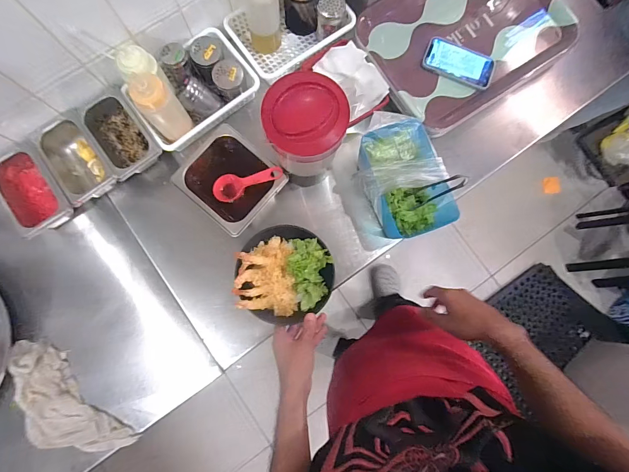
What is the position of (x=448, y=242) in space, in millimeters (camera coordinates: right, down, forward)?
(639, 29, 1579)

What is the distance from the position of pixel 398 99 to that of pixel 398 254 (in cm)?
114.6

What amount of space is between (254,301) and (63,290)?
1.485 ft

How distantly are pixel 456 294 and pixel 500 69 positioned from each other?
544 mm

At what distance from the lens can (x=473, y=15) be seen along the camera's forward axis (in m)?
0.75

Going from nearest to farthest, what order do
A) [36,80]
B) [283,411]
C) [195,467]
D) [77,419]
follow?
[283,411]
[36,80]
[77,419]
[195,467]

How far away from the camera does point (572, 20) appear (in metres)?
0.75

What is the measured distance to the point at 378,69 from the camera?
0.71 metres

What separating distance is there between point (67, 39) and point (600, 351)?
1.95m

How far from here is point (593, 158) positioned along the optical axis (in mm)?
1657

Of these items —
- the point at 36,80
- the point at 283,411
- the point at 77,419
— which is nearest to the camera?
the point at 283,411

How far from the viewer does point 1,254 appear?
0.70 metres

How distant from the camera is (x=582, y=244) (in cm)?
164.2

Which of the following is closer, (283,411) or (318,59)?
(283,411)

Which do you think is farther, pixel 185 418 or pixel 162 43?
pixel 185 418

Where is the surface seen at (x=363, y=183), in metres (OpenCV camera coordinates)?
(0.098, -0.105, 0.656)

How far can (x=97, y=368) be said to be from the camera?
2.356ft

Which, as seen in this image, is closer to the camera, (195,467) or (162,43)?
(162,43)

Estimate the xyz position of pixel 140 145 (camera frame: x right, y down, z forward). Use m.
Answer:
(-0.382, -0.199, 0.725)

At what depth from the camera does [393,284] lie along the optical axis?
1454mm

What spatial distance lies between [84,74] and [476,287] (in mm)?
1605

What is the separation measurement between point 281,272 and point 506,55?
70.1 cm

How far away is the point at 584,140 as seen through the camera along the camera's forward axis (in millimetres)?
1647
